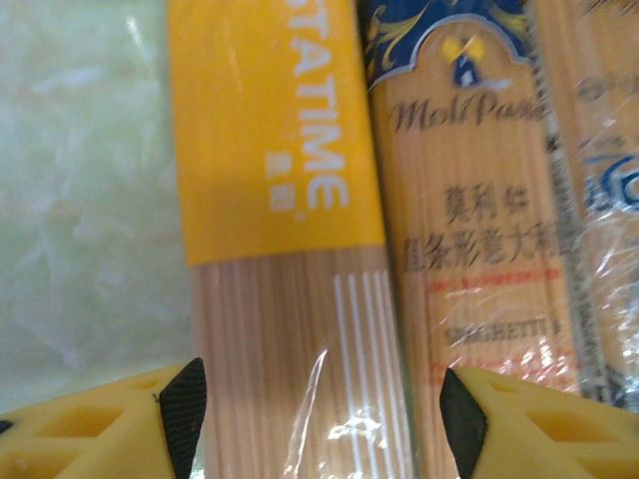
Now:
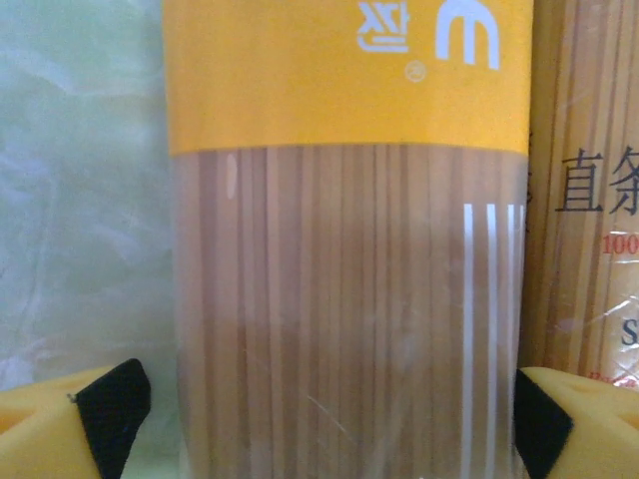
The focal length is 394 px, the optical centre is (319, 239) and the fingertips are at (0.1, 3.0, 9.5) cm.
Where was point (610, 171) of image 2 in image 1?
[425, 247]
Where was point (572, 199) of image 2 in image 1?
[410, 264]
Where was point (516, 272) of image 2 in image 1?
[376, 310]
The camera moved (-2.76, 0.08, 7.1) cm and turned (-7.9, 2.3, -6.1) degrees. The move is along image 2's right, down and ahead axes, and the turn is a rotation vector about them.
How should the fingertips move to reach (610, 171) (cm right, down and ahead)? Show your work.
Same point in image 1: (425, 247)
Lens distortion: small
Corrected for the turn = (425, 247) rotated by (7.9, -2.3, 6.1) degrees = (410, 203)
Shift in x = 410 - 610 = -200 px
Pixels from centre = 410 - 319 = 91 px
Depth = (focal length * move right - pixels from centre * move ahead) / shift = (394 * (-2.76) - 91 * 7.1) / (-200) = (-1087.44 - 646.1) / (-200) = -1733.54 / (-200) = 8.7 cm
Right of the camera = (x - centre x) * depth / focal length = (610 - 319) * 8.7 / 394 = 6.4 cm
Down from the camera = (y - centre y) * depth / focal length = (171 - 239) * 8.7 / 394 = -1.5 cm
From the fingertips = (right, down, depth) - fingertips = (6.4, -1.5, 8.7) - (0.1, 3.0, 9.5) = (6.3, -4.5, -0.8) cm
Between the fingers? no
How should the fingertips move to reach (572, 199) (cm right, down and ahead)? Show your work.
Same point in image 1: (410, 264)
Lens distortion: small
Corrected for the turn = (410, 264) rotated by (7.9, -2.3, 6.1) degrees = (393, 218)
Shift in x = 393 - 572 = -179 px
Pixels from centre = 393 - 319 = 74 px
Depth = (focal length * move right - pixels from centre * move ahead) / shift = (394 * (-2.76) - 74 * 7.1) / (-179) = (-1087.44 - 525.4) / (-179) = -1612.84 / (-179) = 9.0 cm
Right of the camera = (x - centre x) * depth / focal length = (572 - 319) * 9.0 / 394 = 5.8 cm
Down from the camera = (y - centre y) * depth / focal length = (199 - 239) * 9.0 / 394 = -0.9 cm
From the fingertips = (right, down, depth) - fingertips = (5.8, -0.9, 9.0) - (0.1, 3.0, 9.5) = (5.7, -3.9, -0.5) cm
Between the fingers? no
